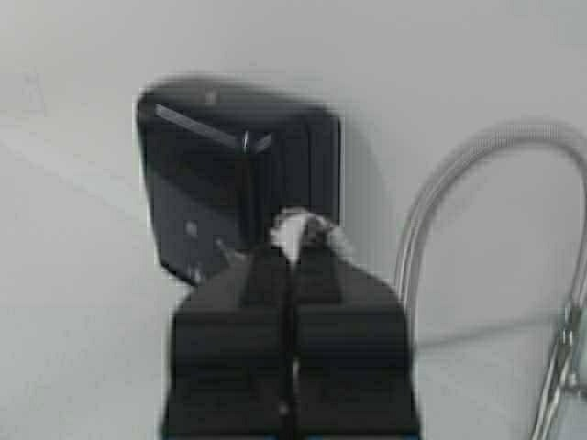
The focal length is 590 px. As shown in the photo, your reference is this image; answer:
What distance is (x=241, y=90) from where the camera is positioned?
2.798 feet

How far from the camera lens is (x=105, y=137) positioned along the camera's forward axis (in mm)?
1222

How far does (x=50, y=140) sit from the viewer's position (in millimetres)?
1461

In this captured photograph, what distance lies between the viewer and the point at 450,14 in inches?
24.82

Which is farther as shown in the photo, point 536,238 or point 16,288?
point 16,288

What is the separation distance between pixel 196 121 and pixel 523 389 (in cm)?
53.5

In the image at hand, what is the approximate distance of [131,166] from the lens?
1.189 metres

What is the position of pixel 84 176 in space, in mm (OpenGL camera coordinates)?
(-555, 72, -1386)

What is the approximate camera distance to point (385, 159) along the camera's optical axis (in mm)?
750

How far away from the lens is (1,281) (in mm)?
1151

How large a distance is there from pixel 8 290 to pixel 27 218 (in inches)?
11.49

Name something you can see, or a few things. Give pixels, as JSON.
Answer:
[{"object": "cloth", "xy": [303, 229]}]

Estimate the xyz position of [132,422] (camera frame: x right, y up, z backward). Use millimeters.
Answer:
(-270, -309, -844)

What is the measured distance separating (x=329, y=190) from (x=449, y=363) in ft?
0.946

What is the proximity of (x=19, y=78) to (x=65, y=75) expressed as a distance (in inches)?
10.15

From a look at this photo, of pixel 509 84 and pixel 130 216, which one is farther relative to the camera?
pixel 130 216

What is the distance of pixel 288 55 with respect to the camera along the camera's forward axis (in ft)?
2.639
